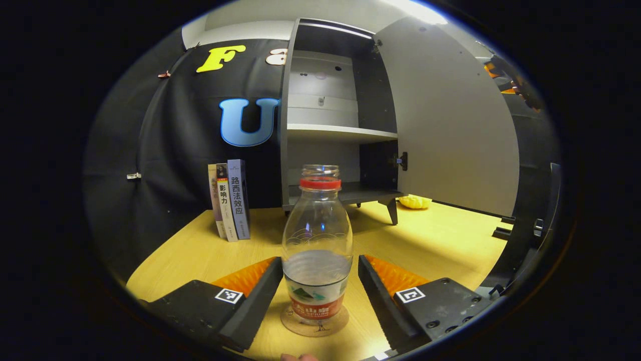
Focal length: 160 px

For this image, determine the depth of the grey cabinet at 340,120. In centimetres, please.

66.6

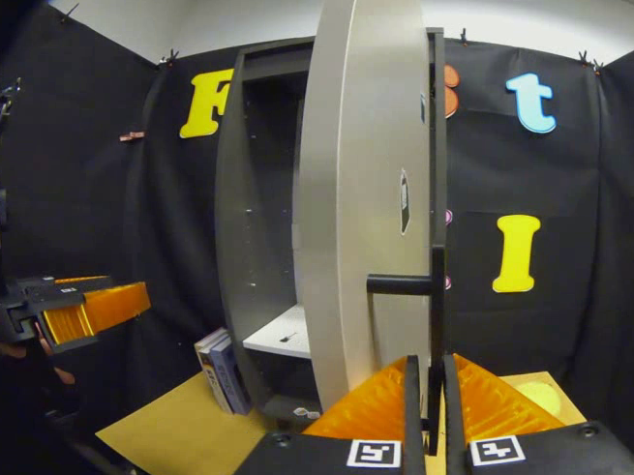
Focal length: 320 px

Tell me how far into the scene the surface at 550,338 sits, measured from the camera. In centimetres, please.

85.9

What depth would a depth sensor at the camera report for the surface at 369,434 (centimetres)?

7.9

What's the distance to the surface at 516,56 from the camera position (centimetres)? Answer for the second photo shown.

76.7

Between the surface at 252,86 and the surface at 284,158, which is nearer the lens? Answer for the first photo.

surface at 284,158

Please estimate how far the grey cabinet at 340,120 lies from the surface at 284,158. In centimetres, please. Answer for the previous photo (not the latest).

44.5

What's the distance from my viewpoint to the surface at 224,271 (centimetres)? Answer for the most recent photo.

43.0

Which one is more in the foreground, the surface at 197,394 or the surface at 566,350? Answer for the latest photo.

surface at 197,394

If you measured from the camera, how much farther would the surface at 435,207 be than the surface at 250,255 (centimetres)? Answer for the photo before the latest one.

32.4

